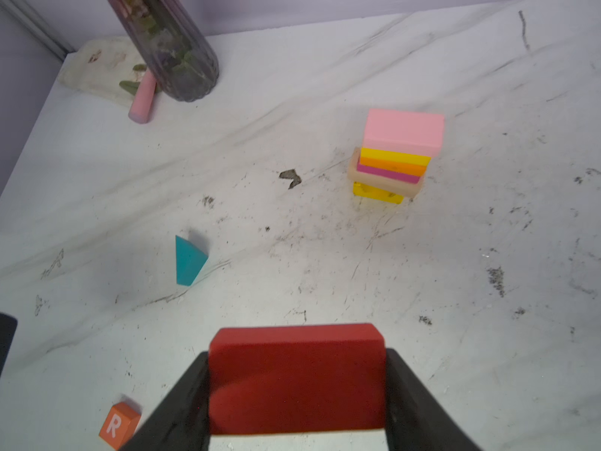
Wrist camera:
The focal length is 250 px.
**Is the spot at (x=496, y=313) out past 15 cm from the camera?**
yes

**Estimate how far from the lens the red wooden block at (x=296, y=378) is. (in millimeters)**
around 86 mm

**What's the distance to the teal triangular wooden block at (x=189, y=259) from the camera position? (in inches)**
around 11.8 in

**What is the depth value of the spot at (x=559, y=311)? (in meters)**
around 0.252 m

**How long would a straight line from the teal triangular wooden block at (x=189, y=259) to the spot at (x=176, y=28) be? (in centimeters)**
around 29.7 cm

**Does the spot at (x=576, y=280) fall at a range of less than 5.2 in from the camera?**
no

